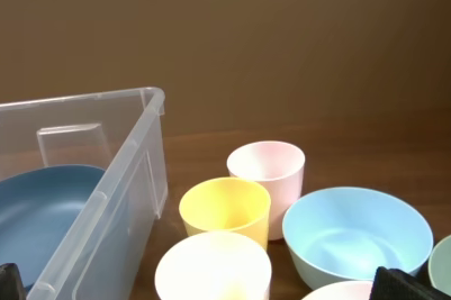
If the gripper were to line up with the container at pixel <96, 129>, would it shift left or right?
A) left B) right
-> A
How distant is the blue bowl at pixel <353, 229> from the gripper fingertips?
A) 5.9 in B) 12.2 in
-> B
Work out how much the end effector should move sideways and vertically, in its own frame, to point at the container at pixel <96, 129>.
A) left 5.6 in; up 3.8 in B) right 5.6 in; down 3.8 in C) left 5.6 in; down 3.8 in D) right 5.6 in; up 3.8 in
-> C
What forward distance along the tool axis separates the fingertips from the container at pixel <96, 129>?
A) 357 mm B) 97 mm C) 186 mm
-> A
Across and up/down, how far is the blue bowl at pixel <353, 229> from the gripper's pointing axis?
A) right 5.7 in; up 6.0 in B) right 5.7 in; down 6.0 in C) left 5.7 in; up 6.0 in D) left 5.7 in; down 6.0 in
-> B
